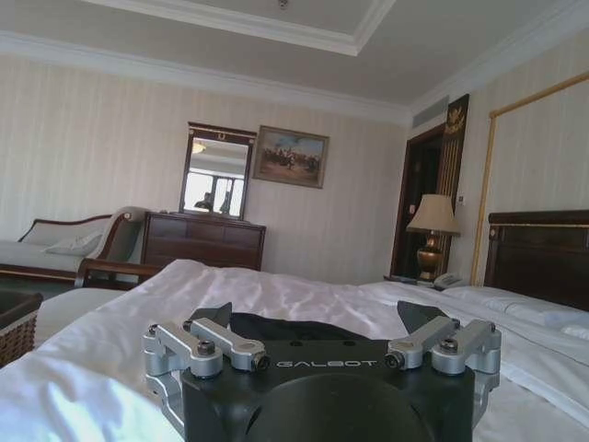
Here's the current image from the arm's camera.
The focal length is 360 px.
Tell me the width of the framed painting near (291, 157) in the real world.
About 0.794m
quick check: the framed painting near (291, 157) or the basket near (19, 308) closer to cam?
The basket
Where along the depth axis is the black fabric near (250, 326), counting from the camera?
About 0.904m
